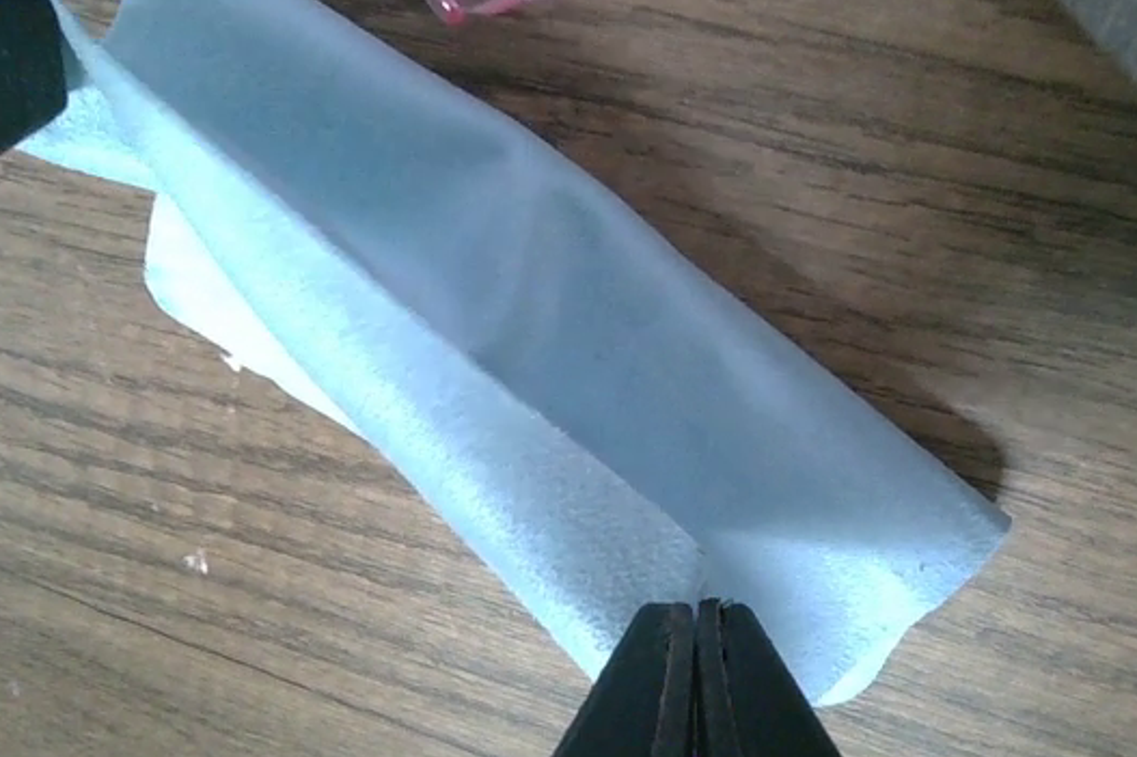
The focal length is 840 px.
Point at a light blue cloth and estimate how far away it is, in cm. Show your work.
Location: (393, 253)
Opposite edges: (110, 31), (882, 665)
Span in the image = √((882 - 110)² + (665 - 31)²) = 999 px
Physical span ≈ 13.7 cm
Distance = focal length · physical span / span in the image = 840 · 13.7 / 999 = 11.5 cm
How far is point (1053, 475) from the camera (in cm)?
11.7
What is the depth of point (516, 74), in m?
0.119
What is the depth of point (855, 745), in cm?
14.0
